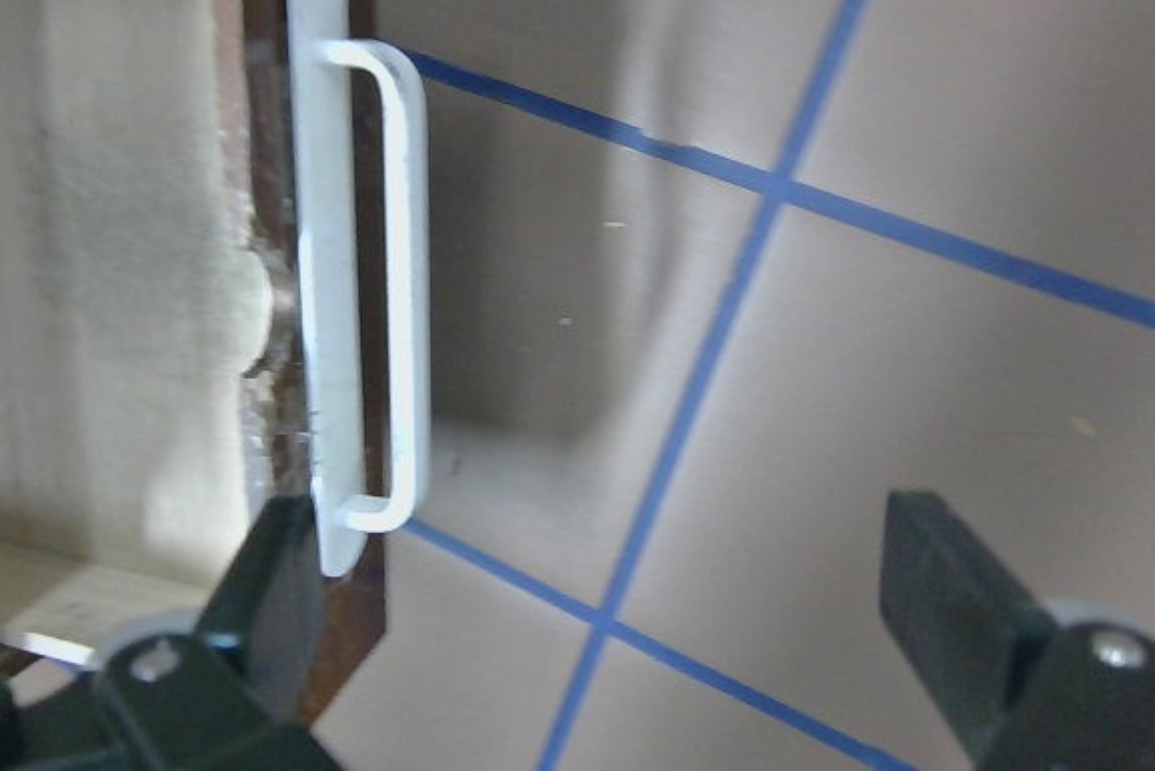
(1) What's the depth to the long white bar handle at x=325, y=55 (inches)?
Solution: around 11.0 in
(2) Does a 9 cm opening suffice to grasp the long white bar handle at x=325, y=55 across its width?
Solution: yes
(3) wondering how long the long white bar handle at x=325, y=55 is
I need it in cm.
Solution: around 16.0 cm
